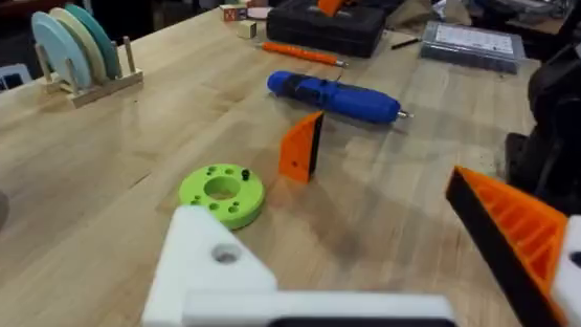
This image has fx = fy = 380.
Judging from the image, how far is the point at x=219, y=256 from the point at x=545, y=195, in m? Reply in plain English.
The point at x=219, y=256 and the point at x=545, y=195 are 0.419 meters apart.
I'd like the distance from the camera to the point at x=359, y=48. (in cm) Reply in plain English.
From where the picture was taken, the point at x=359, y=48 is about 77.7 centimeters away.
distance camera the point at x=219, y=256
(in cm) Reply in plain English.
The distance from the camera to the point at x=219, y=256 is 13.7 centimeters.
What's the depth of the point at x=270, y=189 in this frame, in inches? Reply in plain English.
The point at x=270, y=189 sits 17.1 inches from the camera.
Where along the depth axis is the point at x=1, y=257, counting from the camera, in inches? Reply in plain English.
The camera is separated from the point at x=1, y=257 by 13.0 inches.
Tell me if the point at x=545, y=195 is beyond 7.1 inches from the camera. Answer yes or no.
yes
